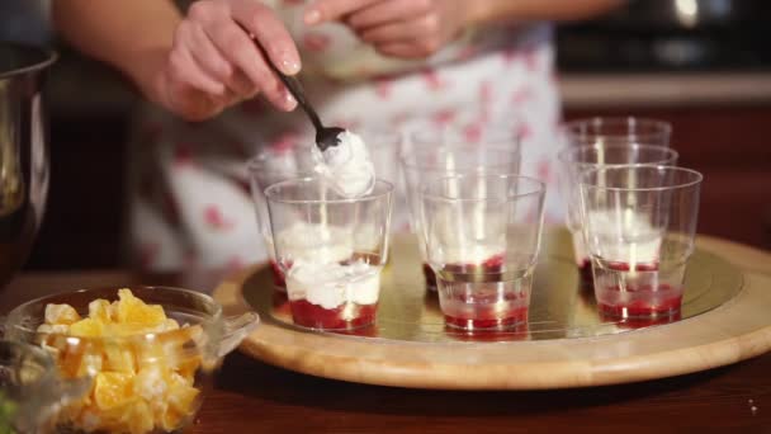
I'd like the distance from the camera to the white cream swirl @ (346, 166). 111.0cm
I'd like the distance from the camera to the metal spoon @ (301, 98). 108.7cm
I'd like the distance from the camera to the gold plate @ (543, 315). 109.7cm
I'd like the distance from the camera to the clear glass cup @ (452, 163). 124.8cm
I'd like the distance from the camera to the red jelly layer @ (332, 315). 108.1cm
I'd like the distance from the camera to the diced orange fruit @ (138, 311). 97.9cm
